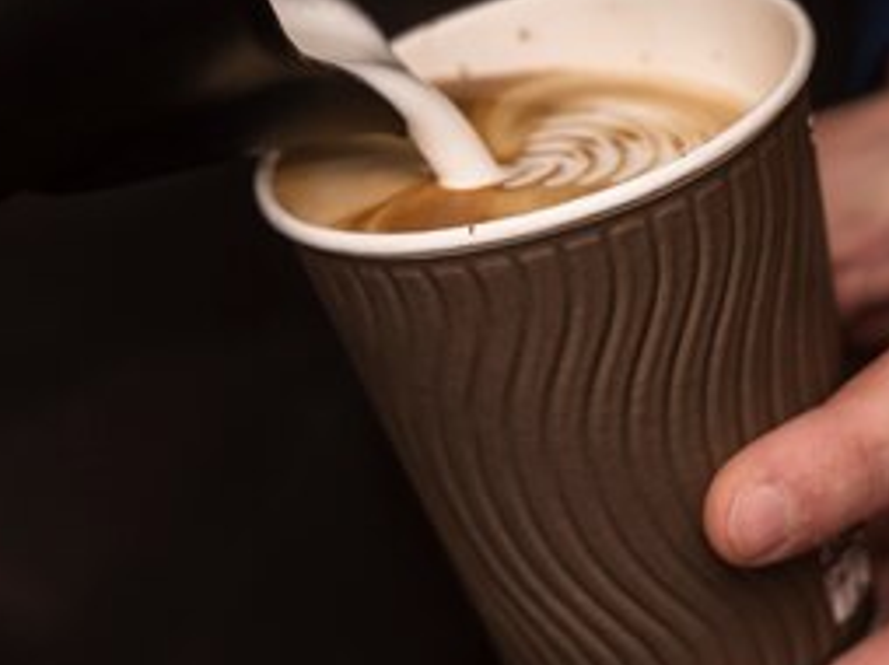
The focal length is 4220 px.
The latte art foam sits 63.6 centimeters from the camera.
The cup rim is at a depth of 57.1 centimeters.
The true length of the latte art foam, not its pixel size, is 7.0 centimeters.
